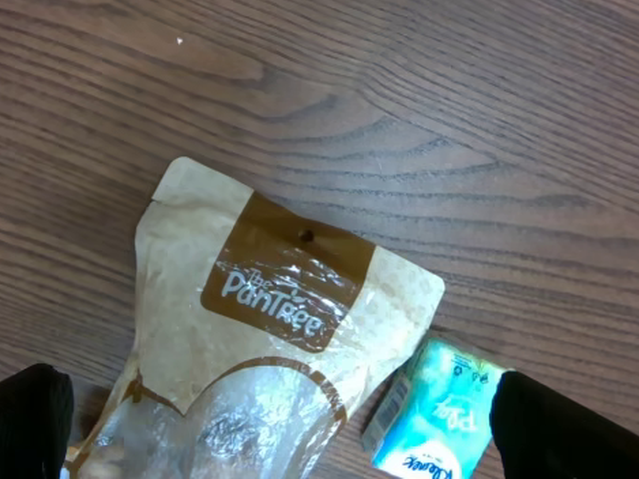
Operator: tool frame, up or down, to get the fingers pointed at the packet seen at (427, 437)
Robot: Down.
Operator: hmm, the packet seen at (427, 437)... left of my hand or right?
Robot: Right.
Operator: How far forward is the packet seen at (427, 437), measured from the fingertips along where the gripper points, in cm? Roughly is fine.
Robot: 8 cm.
